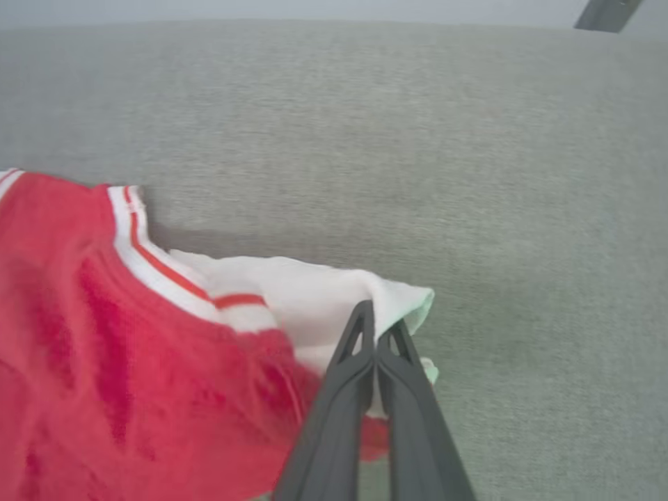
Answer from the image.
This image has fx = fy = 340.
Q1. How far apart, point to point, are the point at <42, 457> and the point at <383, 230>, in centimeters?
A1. Somewhere around 20.8 cm.

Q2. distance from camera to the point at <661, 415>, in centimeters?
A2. I'd estimate 15.3 cm.

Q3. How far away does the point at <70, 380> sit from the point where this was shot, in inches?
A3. Somewhere near 6.9 in.

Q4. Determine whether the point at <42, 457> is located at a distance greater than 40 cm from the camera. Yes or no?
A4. no

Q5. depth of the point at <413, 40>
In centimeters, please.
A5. It's about 25.4 cm away.

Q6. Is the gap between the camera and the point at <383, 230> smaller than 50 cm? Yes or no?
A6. yes

